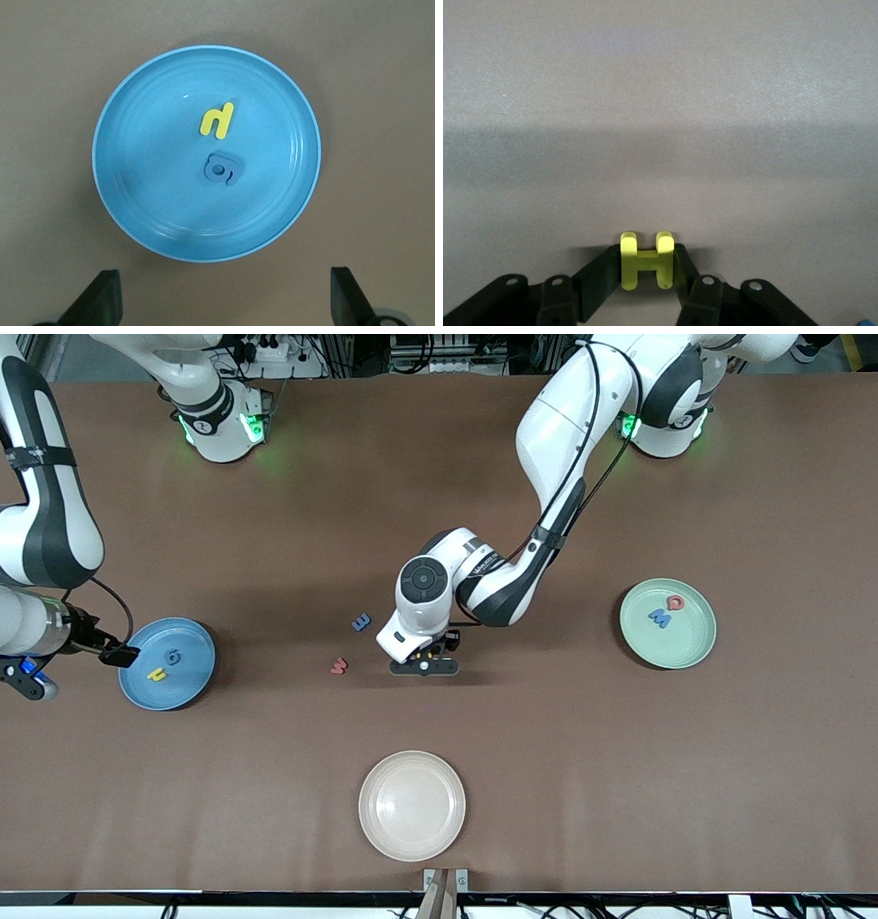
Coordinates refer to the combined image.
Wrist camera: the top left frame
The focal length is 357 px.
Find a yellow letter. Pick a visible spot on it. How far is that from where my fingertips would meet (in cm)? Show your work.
Where the fingertips would meet: at (226, 273), depth: about 16.4 cm
Yellow letter: at (222, 119), depth: about 31.3 cm
Ahead = object depth - fingertip depth = 31.3 - 16.4 = 14.9 cm
Right of the fingertips: about -1.4 cm
Down from the fingertips: about -8.1 cm
Total distance = sqrt(ahead^2 + right^2 + down^2) = sqrt(14.9^2 + (-1.4)^2 + (-8.1)^2) = 17.0 cm
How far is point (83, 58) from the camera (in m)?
0.29
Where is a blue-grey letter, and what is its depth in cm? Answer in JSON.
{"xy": [222, 168], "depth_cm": 33.2}
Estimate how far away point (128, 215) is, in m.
0.32
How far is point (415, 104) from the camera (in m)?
0.35
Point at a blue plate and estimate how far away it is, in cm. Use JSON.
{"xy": [152, 207], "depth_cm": 33.0}
